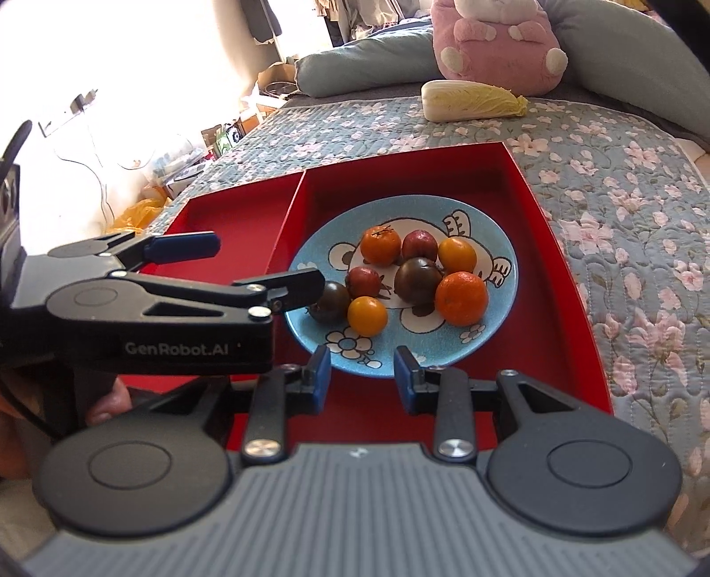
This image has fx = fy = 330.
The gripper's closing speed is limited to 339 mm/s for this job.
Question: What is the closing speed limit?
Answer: The closing speed limit is 339 mm/s.

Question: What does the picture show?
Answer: A black gripper is in front of a red tray holding a blue cartoon plate of small round fruits and tomatoes, on a floral quilt with a cabbage and a plush toy behind.

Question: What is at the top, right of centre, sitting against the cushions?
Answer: It is a pink and white plush toy.

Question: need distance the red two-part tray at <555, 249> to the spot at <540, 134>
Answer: Around 35.5 centimetres, point to point.

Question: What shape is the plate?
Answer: Round

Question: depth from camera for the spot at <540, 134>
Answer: Depth: 45.3 centimetres.

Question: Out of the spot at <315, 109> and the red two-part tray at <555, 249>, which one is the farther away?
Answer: I think the spot at <315, 109>.

